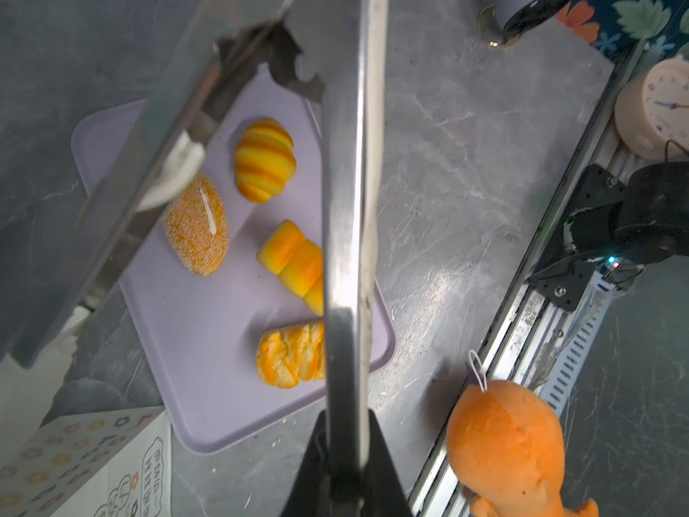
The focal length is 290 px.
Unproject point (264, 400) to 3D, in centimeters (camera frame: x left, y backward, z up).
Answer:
(9.3, -33.8, -15.6)

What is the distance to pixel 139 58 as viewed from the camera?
354mm

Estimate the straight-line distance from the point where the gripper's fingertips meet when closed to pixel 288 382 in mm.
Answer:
231

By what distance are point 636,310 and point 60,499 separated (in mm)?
646

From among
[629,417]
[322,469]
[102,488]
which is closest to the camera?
[322,469]

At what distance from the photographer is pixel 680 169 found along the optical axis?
0.282 meters

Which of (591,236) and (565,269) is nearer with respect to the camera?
(591,236)

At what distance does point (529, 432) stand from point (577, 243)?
24.3 centimetres

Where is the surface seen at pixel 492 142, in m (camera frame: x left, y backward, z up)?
(-0.208, -0.403, 0.152)

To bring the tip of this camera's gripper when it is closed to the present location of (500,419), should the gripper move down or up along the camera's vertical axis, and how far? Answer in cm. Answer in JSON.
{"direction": "down", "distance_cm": 10.2}

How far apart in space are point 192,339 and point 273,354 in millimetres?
103

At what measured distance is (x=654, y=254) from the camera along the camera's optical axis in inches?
11.64

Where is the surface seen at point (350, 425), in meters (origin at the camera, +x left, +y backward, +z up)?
(-0.001, -0.062, -0.034)

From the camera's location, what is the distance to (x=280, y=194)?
359 mm

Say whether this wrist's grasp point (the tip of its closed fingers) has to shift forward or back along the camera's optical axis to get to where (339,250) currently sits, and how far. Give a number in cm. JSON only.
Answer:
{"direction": "back", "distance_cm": 4.0}

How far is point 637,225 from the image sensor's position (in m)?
0.298

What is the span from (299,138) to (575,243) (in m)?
0.390

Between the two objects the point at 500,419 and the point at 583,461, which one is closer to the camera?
the point at 500,419

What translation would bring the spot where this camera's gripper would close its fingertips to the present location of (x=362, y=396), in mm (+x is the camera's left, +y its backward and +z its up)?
(-3, 33, 25)

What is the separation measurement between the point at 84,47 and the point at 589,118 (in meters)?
0.679

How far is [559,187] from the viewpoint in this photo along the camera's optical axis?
40.9cm

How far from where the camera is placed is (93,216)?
0.209ft

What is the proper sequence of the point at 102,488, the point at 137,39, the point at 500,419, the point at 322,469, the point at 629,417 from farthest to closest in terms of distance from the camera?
the point at 629,417 → the point at 137,39 → the point at 500,419 → the point at 102,488 → the point at 322,469

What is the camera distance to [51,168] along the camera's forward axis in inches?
13.12

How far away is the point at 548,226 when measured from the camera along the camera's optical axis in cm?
40.2

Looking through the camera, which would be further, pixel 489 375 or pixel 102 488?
pixel 489 375

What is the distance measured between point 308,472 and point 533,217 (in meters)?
0.447
